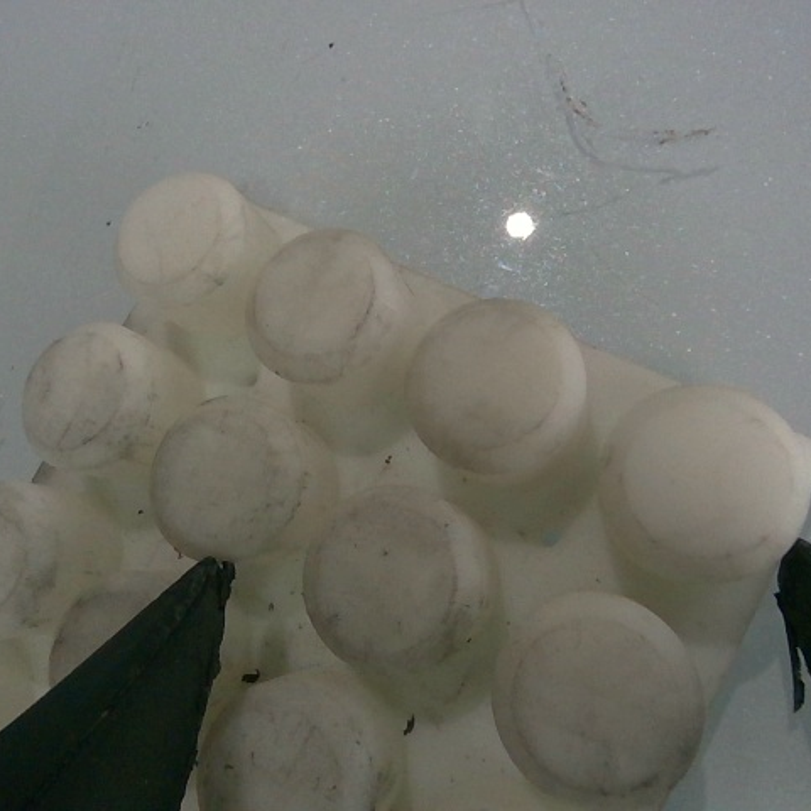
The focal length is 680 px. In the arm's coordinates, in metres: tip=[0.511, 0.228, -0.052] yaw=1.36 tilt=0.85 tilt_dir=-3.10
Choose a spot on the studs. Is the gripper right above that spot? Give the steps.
Studs: at (497, 387)
Where the gripper would land: (471, 564)
Offset right in the picture: about 0.006 m
Offset up in the picture: about 0.025 m
Picture right, in the arm's axes = (cos(yaw), sin(yaw)) = (cos(1.36), sin(1.36)) = (0.209, 0.978)
Picture up, in the arm's axes = (-sin(yaw), cos(yaw)) = (-0.978, 0.209)
Move = offset right * picture right + offset up * picture up = 0.006 * (0.209, 0.978) + 0.025 * (-0.978, 0.209) = (-0.023, 0.011) m
Goal = tip + move = (0.511, 0.228) + (-0.023, 0.011) = (0.488, 0.239) m
Length of the move = sqrt((-0.023)^2 + 0.011^2) = 0.025 m
Lined up (within 0.02 m)? 0.025 >= 0.02, so no
